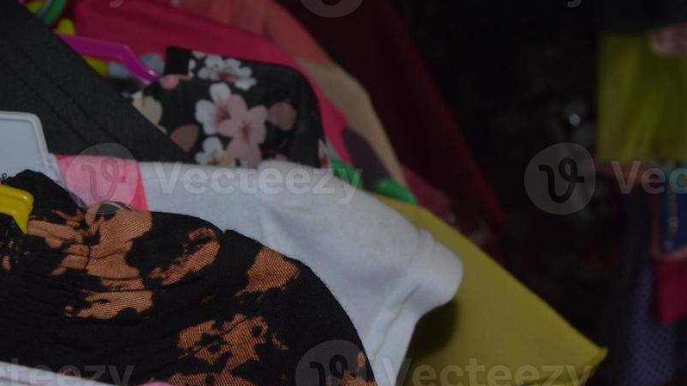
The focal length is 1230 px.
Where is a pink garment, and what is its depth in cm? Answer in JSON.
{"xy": [191, 35], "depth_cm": 91.5}
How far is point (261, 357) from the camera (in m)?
0.590
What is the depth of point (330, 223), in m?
0.618
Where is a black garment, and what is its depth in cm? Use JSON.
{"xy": [140, 304], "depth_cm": 57.2}
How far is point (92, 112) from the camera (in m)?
0.687
